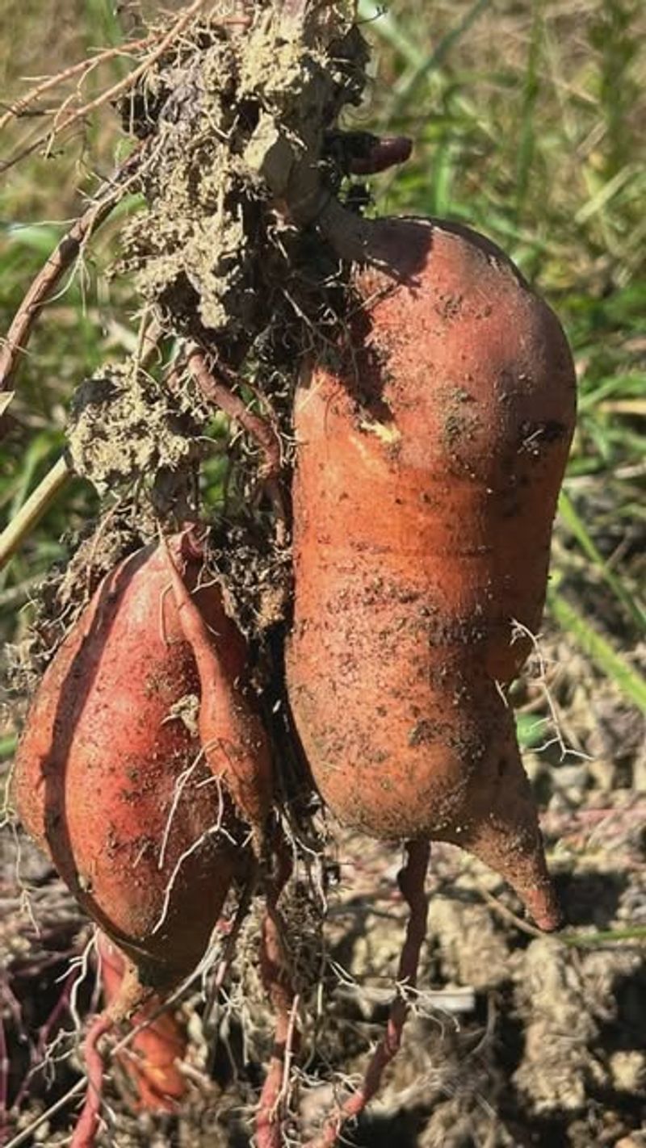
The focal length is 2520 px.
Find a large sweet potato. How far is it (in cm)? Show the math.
Pixel: (430, 546)
Endpoints: (419, 834), (436, 225)
Apparent size = sqrt((436 - 419)^2 + (834 - 225)^2) = 609 px
Actual size ≈ 15.5 cm
Depth = focal length * actual size / apparent size = 2520 * 15.5 / 609 = 64.1 cm
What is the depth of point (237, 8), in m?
0.65
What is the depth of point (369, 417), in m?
0.63
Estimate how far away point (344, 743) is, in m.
0.65
